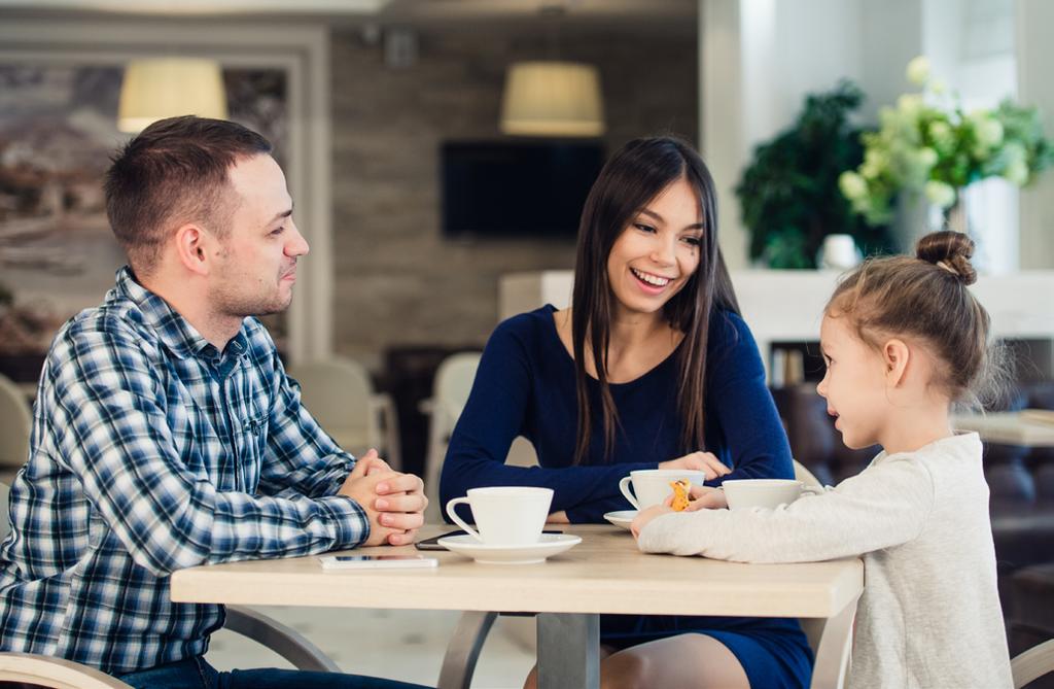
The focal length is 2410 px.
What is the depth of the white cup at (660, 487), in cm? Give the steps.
Opposite edges: (623, 496), (702, 472)
Physical size ≈ 9.9 cm
Size in pixels = √((702 - 623)² + (496 - 472)²) = 83 px
Depth = focal length × physical size / size in pixels = 2410 × 9.9 / 83 = 287.5 cm
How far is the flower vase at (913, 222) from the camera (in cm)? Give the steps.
Opposite edges: (909, 191), (909, 253)
Physical size ≈ 23.5 cm
Size in pixels = 253 - 191 = 62 px
Depth = focal length × physical size / size in pixels = 2410 × 23.5 / 62 = 913.5 cm
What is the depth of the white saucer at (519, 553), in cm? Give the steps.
Opposite edges: (438, 543), (582, 540)
Physical size ≈ 15.7 cm
Size in pixels = √((582 - 438)² + (543 - 540)²) = 144 px
Depth = focal length × physical size / size in pixels = 2410 × 15.7 / 144 = 262.8 cm
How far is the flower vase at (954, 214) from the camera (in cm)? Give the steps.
Opposite edges: (961, 194), (961, 232)
Physical size ≈ 11.6 cm
Size in pixels = 232 - 194 = 38 px
Depth = focal length × physical size / size in pixels = 2410 × 11.6 / 38 = 735.7 cm
